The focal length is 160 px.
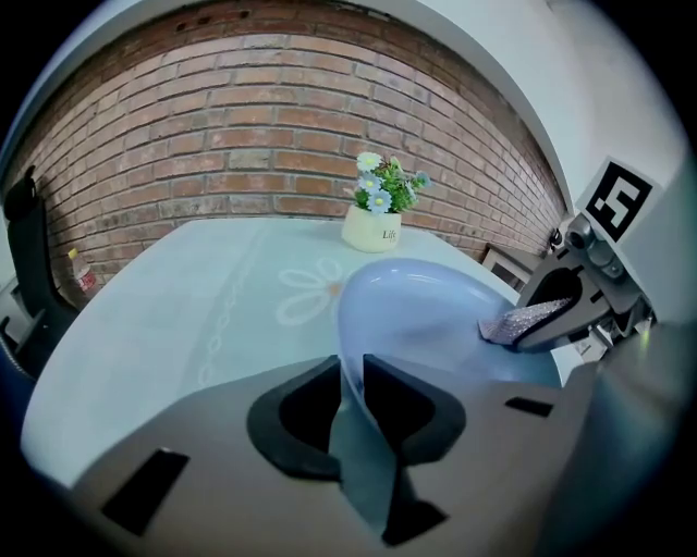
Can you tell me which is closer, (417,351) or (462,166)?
(417,351)

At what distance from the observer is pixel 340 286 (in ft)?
0.67

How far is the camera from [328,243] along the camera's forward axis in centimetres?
31.6

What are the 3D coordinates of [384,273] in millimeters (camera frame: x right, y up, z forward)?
(45, 5, 204)

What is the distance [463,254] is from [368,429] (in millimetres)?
496

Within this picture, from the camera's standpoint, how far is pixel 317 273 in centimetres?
22.2

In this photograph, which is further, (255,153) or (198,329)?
(255,153)

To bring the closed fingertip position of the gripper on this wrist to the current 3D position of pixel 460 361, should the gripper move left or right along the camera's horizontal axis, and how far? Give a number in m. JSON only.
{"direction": "right", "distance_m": 0.102}

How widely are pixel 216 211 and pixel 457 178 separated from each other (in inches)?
32.06

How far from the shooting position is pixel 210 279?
17.2 centimetres

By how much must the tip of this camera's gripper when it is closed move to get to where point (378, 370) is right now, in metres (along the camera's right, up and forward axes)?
(0.008, 0.003, -0.029)

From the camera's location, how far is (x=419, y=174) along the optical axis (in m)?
0.27

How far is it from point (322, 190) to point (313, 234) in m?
0.17

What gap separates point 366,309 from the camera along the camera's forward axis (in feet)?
0.52

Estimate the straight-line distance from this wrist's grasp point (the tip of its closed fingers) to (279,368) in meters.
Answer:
0.06

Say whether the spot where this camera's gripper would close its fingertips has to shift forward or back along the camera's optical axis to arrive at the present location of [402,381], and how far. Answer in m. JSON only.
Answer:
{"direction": "back", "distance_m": 0.045}

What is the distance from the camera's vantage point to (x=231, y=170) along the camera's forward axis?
1.056ft

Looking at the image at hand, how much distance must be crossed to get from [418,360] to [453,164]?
26.20 inches

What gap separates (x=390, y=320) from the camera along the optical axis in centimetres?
15.6

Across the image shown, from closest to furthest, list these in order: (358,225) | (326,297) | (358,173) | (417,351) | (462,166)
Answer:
1. (417,351)
2. (326,297)
3. (358,225)
4. (358,173)
5. (462,166)

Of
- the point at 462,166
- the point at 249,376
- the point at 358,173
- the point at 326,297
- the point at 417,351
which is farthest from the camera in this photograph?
the point at 462,166

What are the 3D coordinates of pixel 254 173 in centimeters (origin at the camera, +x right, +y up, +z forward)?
(-24.3, 26.9, 34.6)

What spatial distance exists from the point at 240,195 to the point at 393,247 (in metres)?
0.41

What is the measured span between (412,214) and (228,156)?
1.919ft

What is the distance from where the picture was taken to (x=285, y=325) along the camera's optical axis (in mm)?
142

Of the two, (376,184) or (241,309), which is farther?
(376,184)

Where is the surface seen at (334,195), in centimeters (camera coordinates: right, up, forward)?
(-4.0, 23.6, 43.8)
